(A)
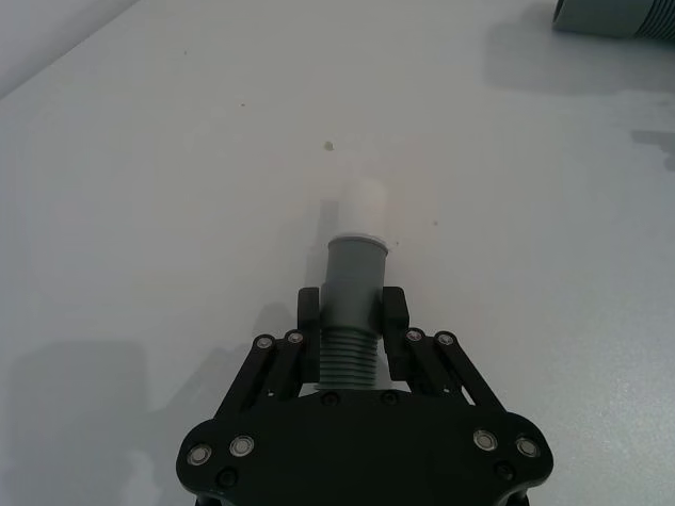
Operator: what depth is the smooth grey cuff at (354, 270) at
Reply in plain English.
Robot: I'd estimate 17 centimetres.
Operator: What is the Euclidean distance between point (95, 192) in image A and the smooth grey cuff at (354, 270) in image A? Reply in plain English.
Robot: About 15 centimetres apart.
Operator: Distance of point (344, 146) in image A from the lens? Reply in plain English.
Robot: I'd say 22 centimetres.
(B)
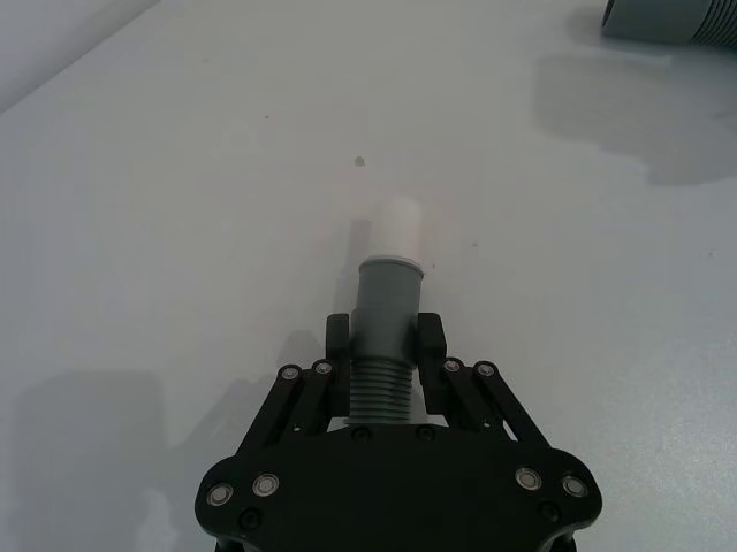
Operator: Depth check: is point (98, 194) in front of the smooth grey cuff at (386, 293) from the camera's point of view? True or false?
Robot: False.
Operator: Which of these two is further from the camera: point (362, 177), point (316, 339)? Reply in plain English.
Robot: It's point (362, 177).
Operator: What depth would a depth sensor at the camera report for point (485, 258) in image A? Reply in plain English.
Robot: About 19 centimetres.
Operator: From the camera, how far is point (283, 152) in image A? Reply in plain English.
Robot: Roughly 22 centimetres from the viewpoint.
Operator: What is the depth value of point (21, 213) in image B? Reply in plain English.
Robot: I'd say 22 centimetres.
